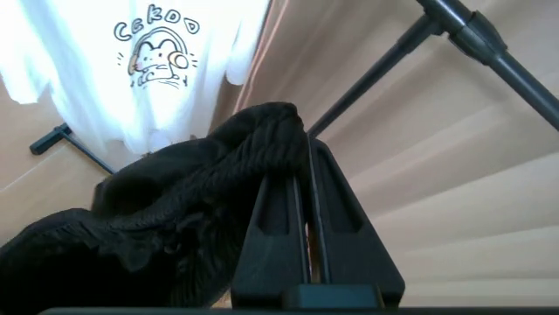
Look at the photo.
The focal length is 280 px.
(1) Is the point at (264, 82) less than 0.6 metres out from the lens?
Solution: No.
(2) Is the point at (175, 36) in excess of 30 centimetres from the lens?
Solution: Yes.
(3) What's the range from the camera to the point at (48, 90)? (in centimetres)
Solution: 53.5 centimetres.
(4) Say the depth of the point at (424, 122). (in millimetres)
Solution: 613 millimetres.
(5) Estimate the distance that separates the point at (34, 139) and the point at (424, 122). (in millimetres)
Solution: 1398 millimetres.
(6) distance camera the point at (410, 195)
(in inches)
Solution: 30.8 inches.
